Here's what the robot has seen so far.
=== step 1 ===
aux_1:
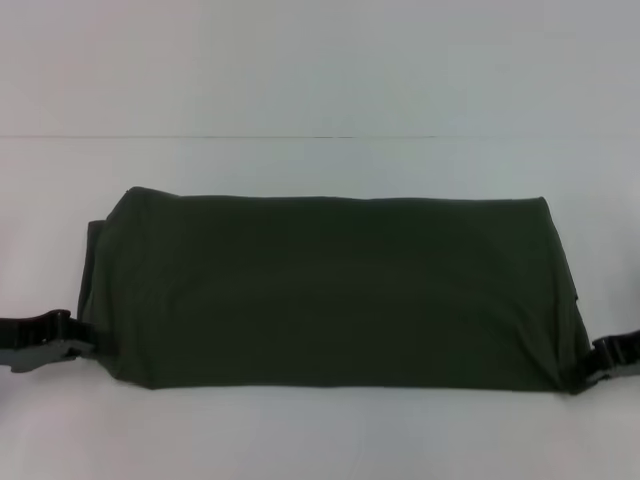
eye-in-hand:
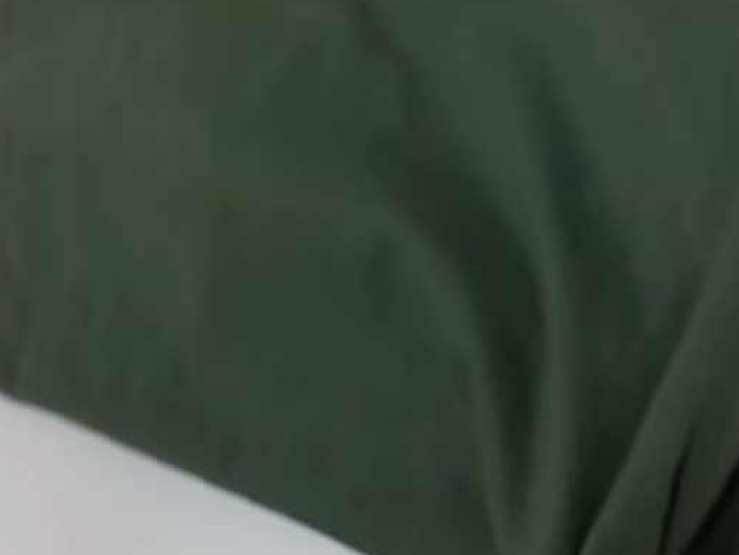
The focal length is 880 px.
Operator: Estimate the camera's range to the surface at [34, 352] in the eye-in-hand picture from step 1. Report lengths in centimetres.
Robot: 32.0 cm
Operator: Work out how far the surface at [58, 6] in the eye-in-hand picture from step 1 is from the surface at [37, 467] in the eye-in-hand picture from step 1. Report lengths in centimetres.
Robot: 18.2 cm
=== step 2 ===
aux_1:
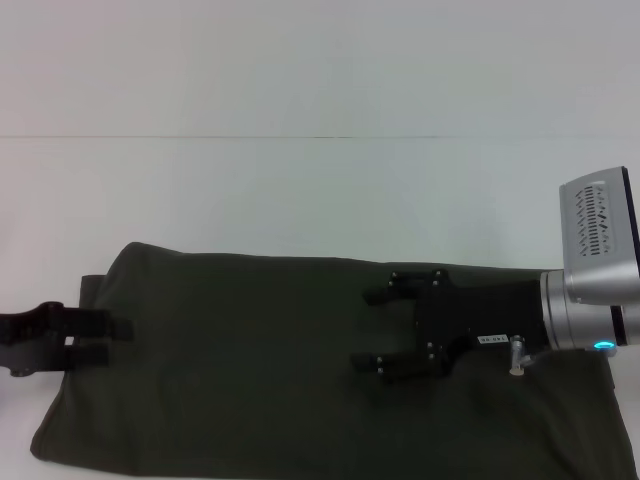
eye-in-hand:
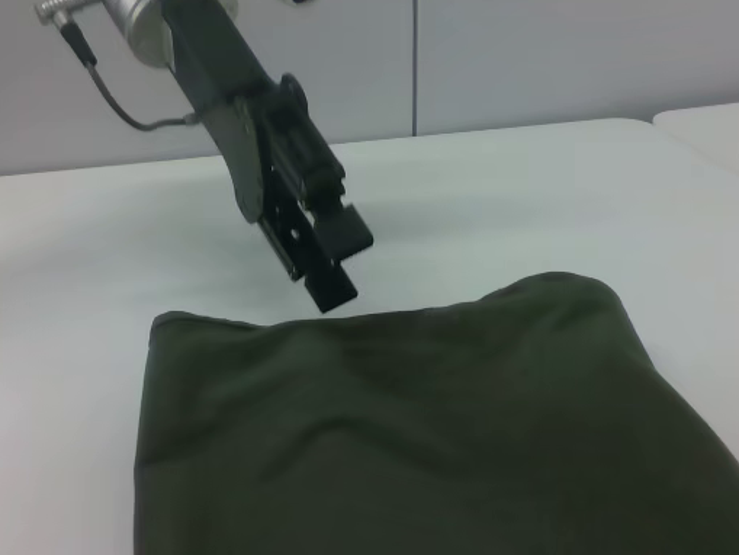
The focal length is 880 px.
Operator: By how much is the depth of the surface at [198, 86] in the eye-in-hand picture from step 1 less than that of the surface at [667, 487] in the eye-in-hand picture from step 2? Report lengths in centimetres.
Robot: 6.6 cm
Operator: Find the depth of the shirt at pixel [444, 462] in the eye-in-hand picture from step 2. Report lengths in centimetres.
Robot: 37.9 cm
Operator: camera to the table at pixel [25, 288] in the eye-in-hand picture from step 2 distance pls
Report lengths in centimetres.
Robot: 54.2 cm
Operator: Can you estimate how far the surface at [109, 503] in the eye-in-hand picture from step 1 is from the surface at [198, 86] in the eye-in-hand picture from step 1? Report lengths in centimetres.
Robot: 14.2 cm
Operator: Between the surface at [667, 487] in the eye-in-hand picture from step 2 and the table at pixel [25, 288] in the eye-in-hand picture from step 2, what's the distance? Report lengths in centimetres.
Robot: 38.5 cm
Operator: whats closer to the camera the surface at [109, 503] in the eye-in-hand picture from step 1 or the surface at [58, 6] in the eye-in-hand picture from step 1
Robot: The surface at [109, 503] in the eye-in-hand picture from step 1
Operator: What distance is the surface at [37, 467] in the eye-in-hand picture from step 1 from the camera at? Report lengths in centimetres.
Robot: 30.7 cm
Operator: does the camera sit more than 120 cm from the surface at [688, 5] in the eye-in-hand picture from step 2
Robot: No
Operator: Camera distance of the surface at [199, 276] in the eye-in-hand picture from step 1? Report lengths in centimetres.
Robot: 28.7 cm
